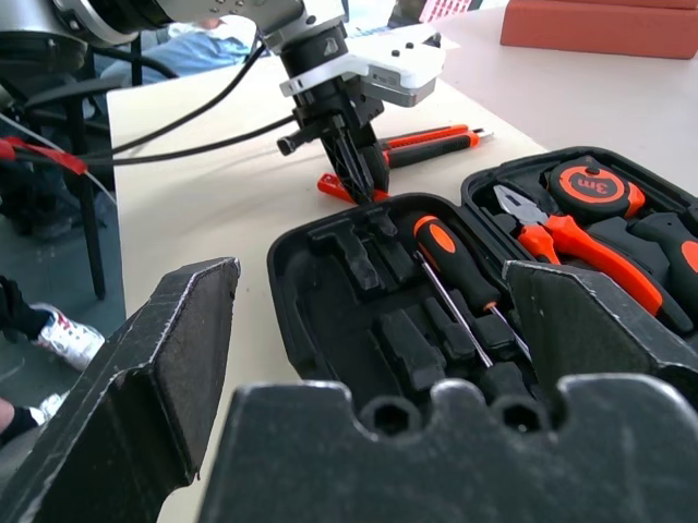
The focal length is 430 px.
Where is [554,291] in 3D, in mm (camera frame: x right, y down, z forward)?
(39, 6, 81)

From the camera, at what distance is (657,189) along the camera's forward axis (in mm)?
313

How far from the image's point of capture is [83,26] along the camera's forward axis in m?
0.277

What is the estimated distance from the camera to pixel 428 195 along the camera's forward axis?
1.047ft

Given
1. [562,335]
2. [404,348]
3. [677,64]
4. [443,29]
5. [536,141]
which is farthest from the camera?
[443,29]

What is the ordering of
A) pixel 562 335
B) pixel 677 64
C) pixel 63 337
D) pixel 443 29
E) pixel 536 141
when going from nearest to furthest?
pixel 562 335 < pixel 536 141 < pixel 677 64 < pixel 443 29 < pixel 63 337

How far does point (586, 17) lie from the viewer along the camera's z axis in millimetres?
553

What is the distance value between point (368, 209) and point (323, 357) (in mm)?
122

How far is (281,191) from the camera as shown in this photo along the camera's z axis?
15.26 inches

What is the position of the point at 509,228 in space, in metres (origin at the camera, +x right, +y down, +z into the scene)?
(0.114, -0.021, 0.298)

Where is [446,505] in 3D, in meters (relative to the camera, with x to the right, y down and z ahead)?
(0.009, 0.023, 0.039)

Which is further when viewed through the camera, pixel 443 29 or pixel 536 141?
pixel 443 29

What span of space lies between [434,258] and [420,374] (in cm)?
8.7

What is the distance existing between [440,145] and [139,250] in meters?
0.281

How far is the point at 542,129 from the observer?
0.441 meters

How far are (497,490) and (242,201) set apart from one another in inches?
14.37

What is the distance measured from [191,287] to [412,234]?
0.818 feet

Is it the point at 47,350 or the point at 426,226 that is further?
the point at 47,350

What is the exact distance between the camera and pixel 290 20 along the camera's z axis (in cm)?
28.0

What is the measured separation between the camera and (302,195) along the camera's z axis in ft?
1.251

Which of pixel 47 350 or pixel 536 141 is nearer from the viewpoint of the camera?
pixel 536 141

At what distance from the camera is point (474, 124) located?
0.453m

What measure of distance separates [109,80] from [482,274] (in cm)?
93.6
